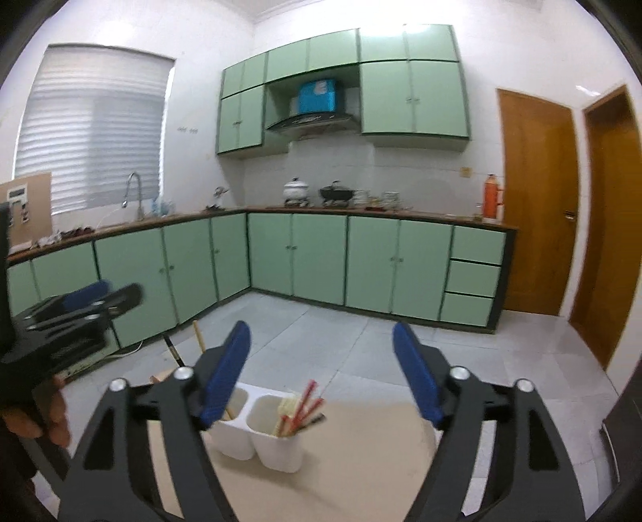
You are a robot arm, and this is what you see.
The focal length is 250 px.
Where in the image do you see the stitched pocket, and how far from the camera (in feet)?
I don't see the stitched pocket anywhere in the frame.
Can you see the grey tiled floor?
yes
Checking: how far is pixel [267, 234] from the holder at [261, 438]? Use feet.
6.2 feet
